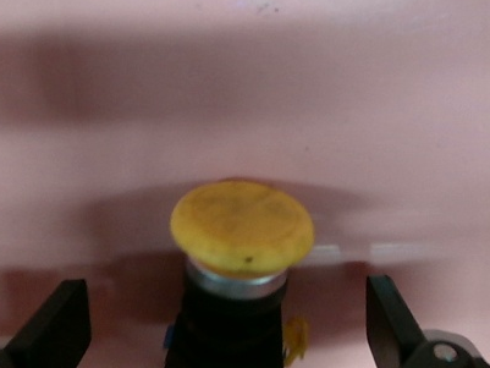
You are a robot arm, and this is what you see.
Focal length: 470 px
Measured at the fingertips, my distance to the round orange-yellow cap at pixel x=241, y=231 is 4.8 centimetres.
